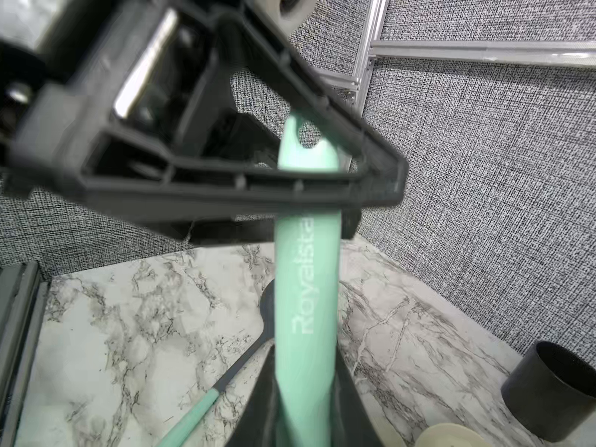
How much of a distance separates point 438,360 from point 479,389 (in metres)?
0.067

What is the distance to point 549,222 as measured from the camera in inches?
17.59

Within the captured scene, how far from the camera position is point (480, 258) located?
1.802ft

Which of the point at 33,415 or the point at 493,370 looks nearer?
the point at 33,415

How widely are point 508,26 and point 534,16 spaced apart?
0.122 feet

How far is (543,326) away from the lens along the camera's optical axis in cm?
46.9

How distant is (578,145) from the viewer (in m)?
0.402

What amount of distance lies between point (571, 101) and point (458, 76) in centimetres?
20.0

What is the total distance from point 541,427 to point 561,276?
24.1 cm

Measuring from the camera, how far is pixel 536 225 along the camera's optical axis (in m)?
0.462

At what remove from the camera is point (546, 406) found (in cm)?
34.3

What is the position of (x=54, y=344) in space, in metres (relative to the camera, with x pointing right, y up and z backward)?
(-0.353, -0.163, -0.377)

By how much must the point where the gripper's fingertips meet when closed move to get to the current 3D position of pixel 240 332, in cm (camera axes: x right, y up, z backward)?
(-10.2, -12.5, -34.1)

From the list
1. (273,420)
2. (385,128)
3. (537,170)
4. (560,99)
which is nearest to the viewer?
(273,420)

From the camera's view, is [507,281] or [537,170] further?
[507,281]

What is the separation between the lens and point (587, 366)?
0.354 metres

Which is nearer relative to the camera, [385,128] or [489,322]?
[489,322]

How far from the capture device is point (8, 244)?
47.9 cm

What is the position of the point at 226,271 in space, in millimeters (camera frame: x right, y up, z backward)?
(-158, -98, -564)

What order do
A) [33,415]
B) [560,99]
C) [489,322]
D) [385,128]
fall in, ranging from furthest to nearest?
[385,128] > [489,322] > [560,99] > [33,415]

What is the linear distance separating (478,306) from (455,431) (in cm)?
29.8

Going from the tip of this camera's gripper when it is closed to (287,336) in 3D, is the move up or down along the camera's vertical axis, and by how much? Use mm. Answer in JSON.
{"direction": "up", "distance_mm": 20}

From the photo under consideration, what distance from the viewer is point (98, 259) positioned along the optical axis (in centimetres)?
57.2

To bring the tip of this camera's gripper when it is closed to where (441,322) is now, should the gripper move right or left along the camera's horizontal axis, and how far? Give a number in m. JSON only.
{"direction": "right", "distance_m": 0.301}

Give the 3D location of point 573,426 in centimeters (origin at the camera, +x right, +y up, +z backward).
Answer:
(37.9, -26.0, -34.0)

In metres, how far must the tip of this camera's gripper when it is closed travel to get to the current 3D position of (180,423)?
0.308

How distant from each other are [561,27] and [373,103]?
0.392 metres
